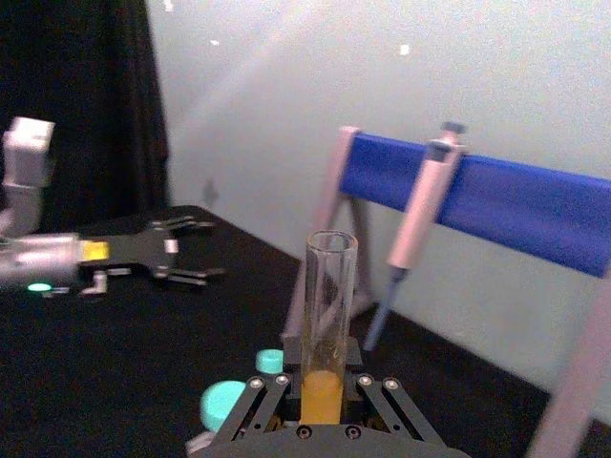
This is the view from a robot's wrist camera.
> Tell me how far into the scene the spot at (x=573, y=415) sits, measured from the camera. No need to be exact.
28 cm
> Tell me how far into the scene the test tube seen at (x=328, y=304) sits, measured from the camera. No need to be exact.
12 cm
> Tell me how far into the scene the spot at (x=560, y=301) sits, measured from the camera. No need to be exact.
41 cm
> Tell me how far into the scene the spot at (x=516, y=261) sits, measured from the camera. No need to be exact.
43 cm
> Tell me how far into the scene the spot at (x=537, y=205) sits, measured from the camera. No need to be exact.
29 cm
